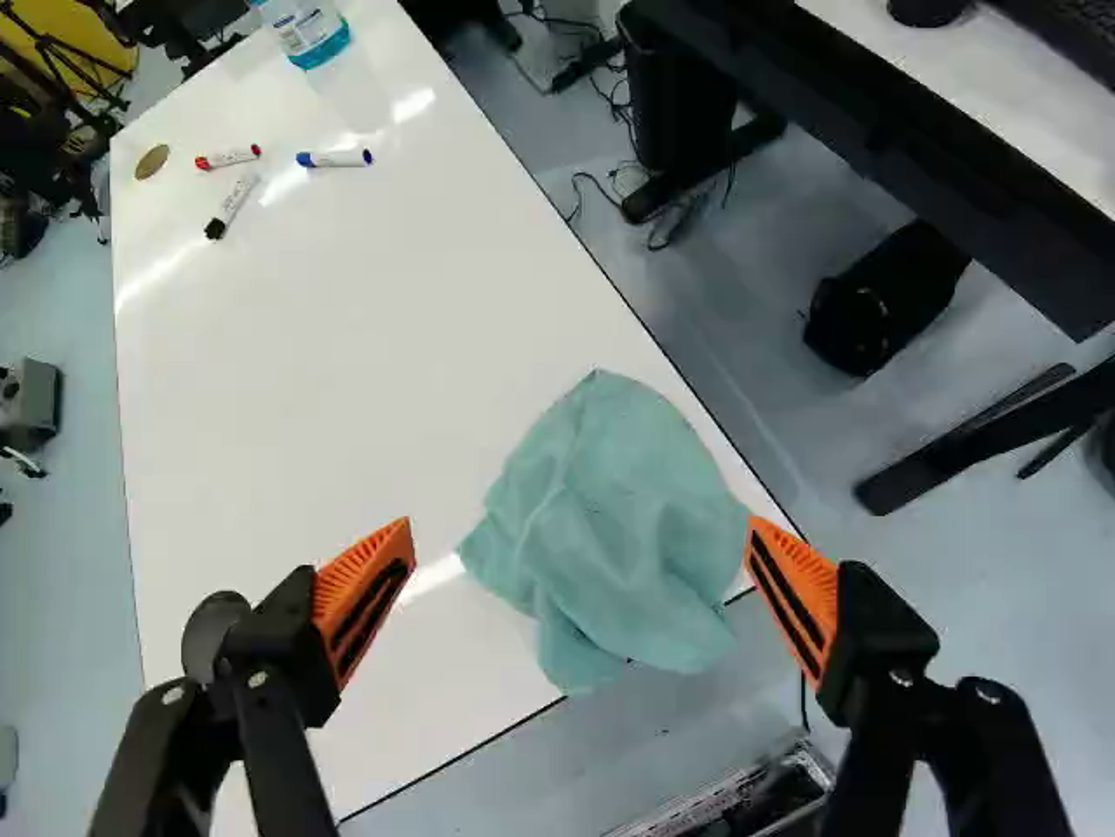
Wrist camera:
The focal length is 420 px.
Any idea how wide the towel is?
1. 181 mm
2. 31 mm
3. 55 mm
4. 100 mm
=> 1. 181 mm
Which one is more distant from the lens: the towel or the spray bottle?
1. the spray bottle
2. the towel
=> 1. the spray bottle
